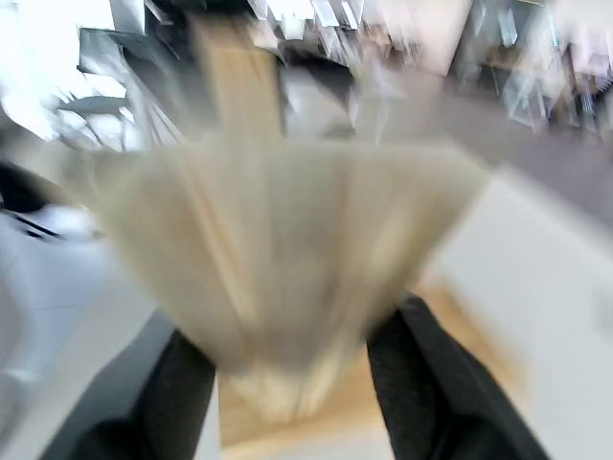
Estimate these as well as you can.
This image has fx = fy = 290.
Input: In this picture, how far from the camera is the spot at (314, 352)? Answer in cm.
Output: 7.2 cm from the camera.
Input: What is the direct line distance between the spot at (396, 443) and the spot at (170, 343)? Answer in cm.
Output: I get 5.7 cm.
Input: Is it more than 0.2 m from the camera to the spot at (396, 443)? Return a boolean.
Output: False
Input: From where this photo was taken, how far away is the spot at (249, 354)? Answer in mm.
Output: About 71 mm.
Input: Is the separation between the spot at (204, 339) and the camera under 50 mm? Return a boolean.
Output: False
